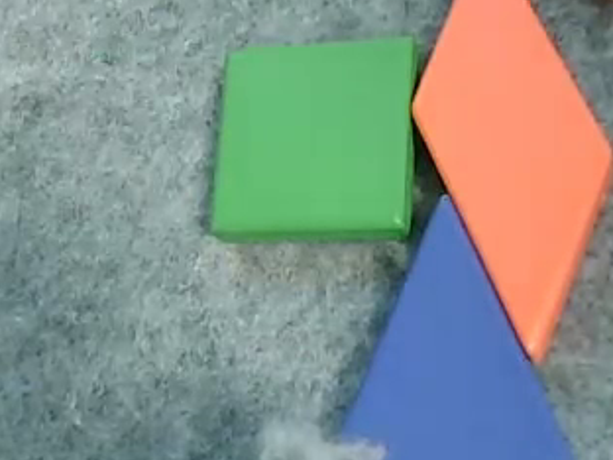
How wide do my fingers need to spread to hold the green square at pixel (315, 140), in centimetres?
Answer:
Probably around 3.7cm.
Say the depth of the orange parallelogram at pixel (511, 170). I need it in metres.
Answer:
0.143m, roughly.
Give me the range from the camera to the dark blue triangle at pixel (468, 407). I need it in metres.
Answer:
About 0.138m from the camera.
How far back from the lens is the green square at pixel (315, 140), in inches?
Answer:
That's 6.2in.
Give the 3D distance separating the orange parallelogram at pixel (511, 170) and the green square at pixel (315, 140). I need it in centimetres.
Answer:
Looks like 3.5cm.
